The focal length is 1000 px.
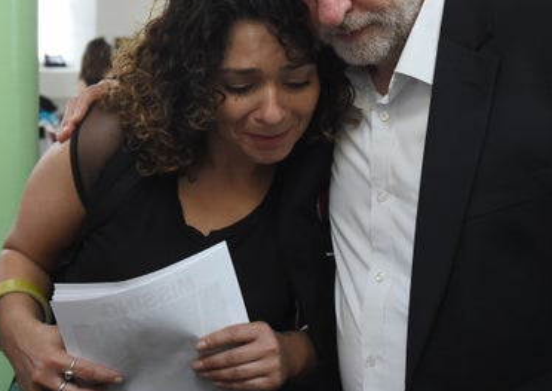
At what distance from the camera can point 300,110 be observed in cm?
158

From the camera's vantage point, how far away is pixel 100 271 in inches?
65.1

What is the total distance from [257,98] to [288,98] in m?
0.05

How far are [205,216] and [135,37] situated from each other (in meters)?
0.35

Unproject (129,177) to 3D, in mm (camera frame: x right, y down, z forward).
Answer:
(-242, -30, 1658)

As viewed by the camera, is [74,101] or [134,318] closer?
[134,318]

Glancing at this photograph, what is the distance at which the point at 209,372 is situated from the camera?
5.08 ft

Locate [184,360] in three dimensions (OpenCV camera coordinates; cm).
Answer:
(-14, 26, 158)

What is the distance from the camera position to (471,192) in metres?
1.39

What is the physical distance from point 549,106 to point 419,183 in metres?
0.22

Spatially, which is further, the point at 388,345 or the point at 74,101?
the point at 74,101

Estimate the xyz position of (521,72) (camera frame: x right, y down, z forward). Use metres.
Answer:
(0.35, -0.18, 1.42)

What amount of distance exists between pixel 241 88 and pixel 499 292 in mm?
516

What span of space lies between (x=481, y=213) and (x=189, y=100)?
0.51m

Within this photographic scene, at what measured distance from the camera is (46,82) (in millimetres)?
14871

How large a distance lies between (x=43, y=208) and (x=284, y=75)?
18.4 inches

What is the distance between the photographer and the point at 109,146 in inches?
66.3

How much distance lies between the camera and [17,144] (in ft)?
9.23

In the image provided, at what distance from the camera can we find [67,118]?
173 centimetres

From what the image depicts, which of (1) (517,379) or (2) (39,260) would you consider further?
(2) (39,260)

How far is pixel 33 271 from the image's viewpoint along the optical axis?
1.74m
